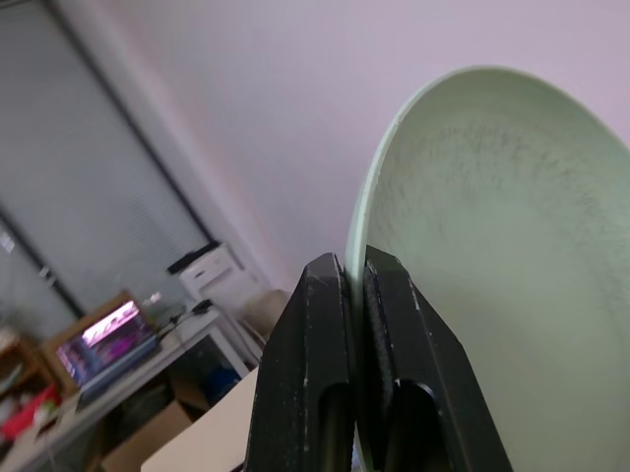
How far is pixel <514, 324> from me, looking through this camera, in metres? 0.131 m
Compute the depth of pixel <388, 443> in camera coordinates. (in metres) 0.064 m
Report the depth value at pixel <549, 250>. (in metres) 0.158 m
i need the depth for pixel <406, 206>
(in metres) 0.122 m
